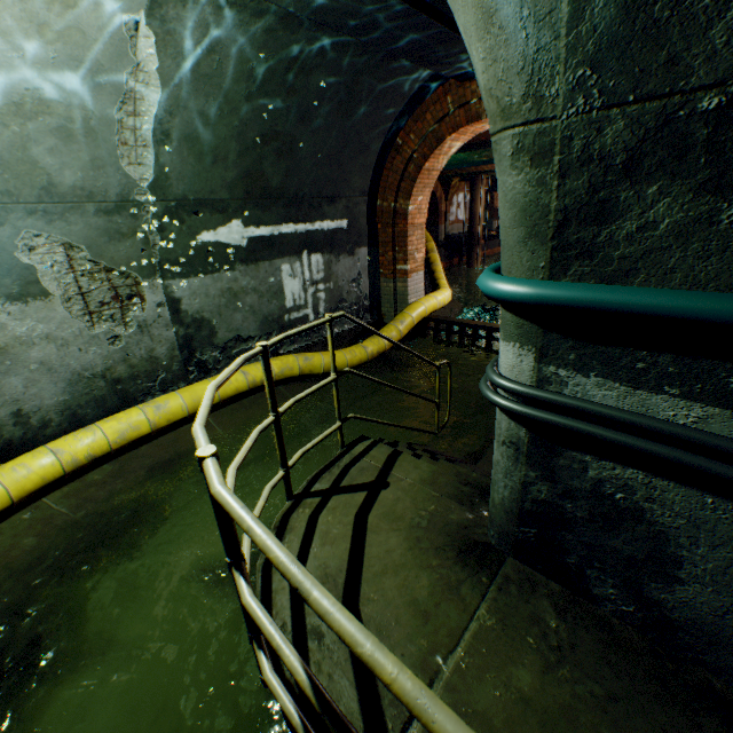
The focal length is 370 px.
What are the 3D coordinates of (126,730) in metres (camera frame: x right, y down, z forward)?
(-1.54, 2.34, 2.35)

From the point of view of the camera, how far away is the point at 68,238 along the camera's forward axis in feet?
12.9

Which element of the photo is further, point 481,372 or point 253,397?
point 481,372

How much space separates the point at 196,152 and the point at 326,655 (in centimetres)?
523

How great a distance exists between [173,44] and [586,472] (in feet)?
16.1

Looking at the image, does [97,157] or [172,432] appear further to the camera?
[172,432]

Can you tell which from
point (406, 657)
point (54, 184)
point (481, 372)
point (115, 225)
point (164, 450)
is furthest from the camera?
point (481, 372)

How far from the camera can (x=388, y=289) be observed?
8078mm

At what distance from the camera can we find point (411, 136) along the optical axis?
658 cm

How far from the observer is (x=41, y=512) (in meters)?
3.74

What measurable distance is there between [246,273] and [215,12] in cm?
300

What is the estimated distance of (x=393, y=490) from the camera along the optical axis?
2.81 meters

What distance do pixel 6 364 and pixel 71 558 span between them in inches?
80.2

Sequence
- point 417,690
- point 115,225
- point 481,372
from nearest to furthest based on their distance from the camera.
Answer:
point 417,690
point 115,225
point 481,372

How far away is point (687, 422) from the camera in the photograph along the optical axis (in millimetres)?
1383

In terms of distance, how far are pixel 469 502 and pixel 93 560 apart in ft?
11.4

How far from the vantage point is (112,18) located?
10.0ft

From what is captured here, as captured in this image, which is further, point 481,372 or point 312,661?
point 481,372

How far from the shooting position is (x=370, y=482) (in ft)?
9.55

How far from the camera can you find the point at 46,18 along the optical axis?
9.34 feet

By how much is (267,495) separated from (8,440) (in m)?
3.32

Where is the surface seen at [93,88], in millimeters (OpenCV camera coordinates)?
(-2552, -2595, 3424)

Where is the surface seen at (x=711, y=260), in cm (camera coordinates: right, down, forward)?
(111, -34, 117)
